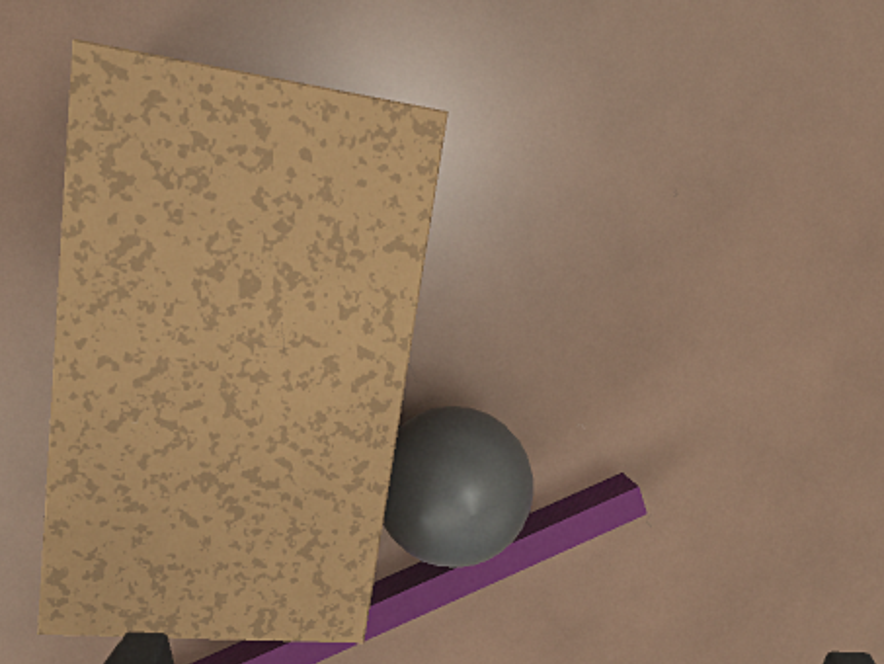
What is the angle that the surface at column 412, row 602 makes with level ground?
0 deg.

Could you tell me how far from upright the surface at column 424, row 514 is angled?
56 deg.

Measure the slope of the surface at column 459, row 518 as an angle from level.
9 deg.

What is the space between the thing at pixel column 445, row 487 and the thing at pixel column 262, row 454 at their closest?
0.004 metres.

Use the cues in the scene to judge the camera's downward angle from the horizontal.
73 deg.

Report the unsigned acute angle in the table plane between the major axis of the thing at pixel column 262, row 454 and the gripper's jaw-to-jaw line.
82 deg.

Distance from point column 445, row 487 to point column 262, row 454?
0.073 metres.

